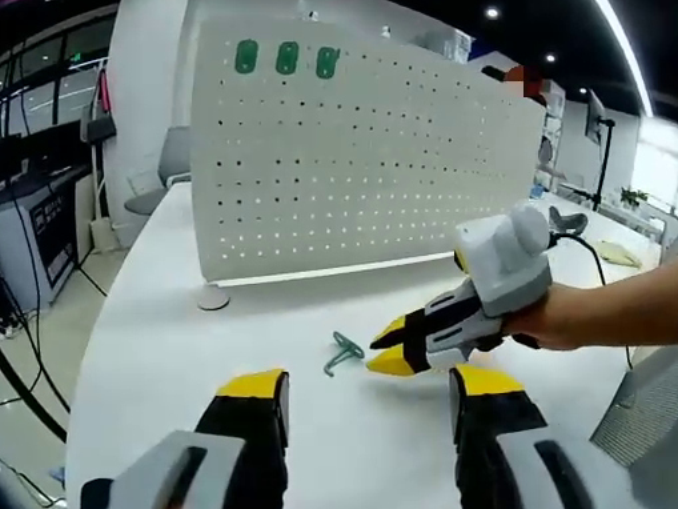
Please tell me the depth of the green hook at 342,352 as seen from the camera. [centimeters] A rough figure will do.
30cm
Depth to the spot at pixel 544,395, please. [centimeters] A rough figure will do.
23cm
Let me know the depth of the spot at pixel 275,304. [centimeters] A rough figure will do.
37cm
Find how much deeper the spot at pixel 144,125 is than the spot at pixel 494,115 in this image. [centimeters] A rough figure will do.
132cm
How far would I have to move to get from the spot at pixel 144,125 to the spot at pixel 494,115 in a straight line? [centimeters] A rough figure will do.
248cm
